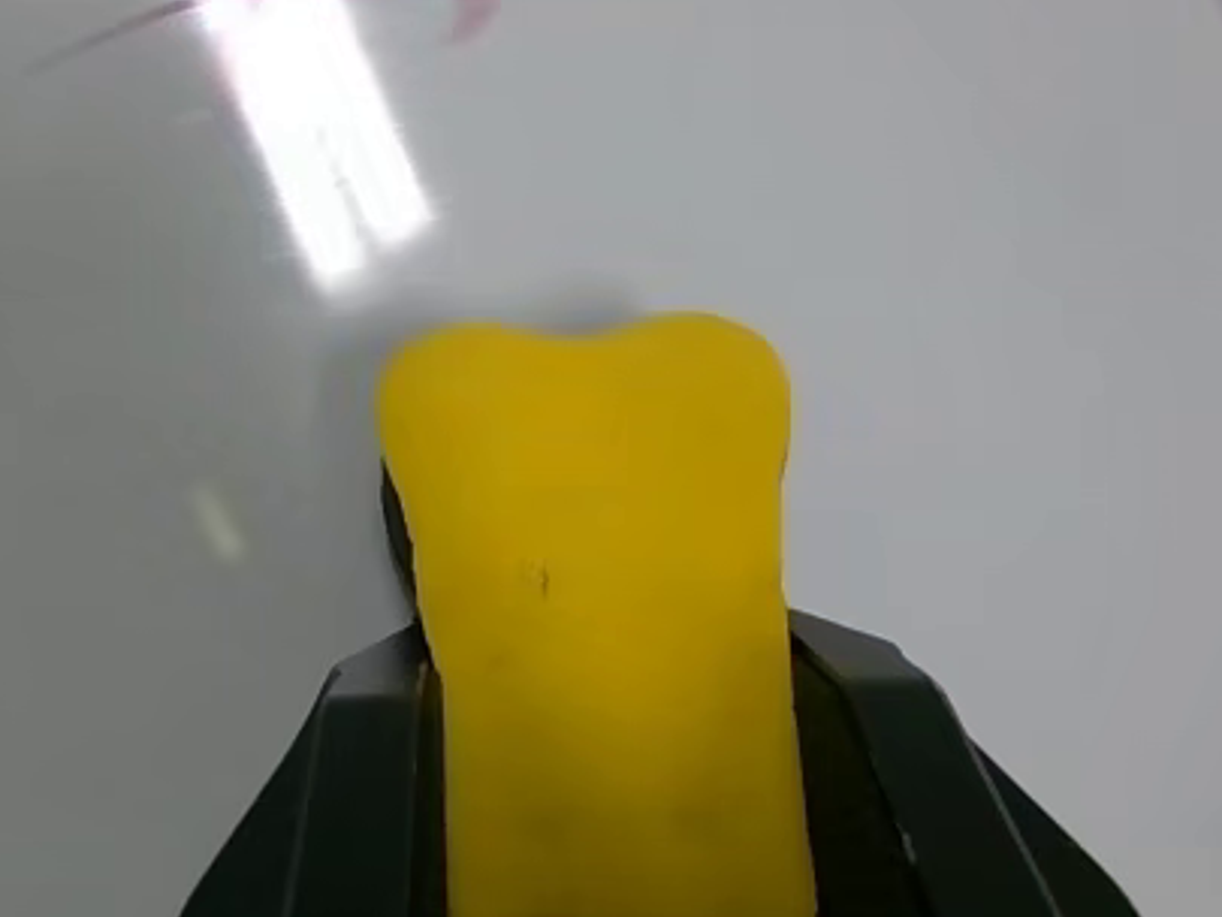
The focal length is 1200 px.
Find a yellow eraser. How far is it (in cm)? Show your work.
Location: (589, 469)
Endpoints: (448, 780), (797, 753)
Span in the image = sqrt((797 - 448)^2 + (780 - 753)^2) = 350 px
True span ≈ 2.4 cm
Depth = focal length * true span / span in the image = 1200 * 2.4 / 350 = 8.2 cm
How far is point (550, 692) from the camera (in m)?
0.08
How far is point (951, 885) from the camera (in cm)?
6.5
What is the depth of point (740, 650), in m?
0.09
